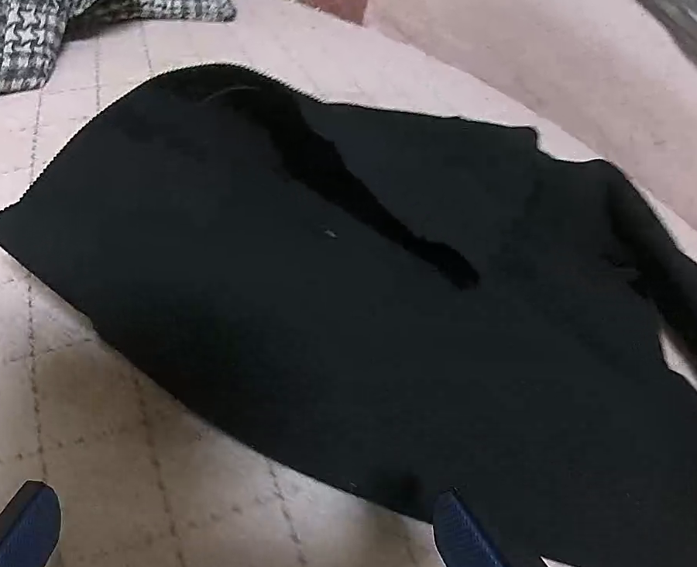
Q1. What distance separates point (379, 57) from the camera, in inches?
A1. Somewhere near 14.6 inches.

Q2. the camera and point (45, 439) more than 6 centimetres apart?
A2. yes

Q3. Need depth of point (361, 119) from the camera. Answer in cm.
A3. Close to 20.8 centimetres.

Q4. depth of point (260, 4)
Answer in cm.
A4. About 40.0 centimetres from the camera.

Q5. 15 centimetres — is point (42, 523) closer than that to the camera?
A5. yes

